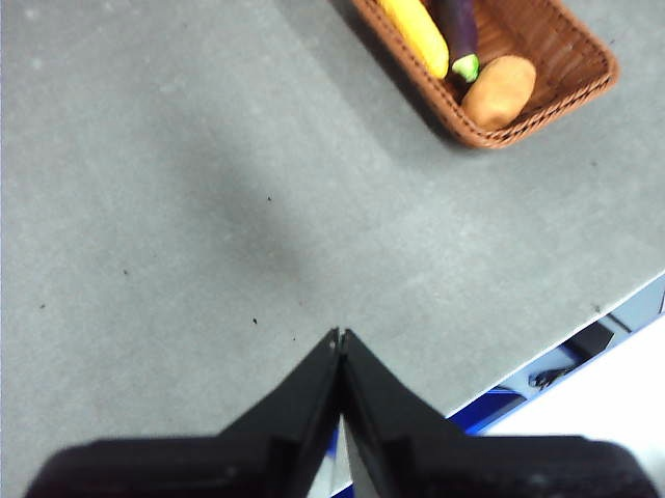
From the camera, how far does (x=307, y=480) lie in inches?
3.21

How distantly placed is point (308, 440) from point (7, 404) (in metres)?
0.409

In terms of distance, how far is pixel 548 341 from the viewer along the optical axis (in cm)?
42.5

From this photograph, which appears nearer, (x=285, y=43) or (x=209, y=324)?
(x=209, y=324)

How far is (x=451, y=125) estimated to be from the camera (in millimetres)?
453

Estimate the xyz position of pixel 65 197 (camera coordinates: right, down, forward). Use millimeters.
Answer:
(-258, -49, 447)

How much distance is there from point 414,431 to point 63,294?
42.1 centimetres

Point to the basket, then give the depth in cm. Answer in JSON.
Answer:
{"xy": [551, 43], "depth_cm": 50.3}

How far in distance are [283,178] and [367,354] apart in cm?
37.6

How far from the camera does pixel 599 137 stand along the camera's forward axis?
0.510 m

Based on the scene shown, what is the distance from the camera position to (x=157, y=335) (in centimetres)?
40.6

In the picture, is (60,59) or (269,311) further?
(60,59)

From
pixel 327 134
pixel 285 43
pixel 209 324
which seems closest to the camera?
pixel 209 324

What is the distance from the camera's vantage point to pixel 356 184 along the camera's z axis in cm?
47.2

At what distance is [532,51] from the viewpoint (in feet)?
1.714

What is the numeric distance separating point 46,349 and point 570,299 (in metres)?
0.465

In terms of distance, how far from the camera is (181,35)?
524 mm

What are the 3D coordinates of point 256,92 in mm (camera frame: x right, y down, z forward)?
(-90, -167, 503)
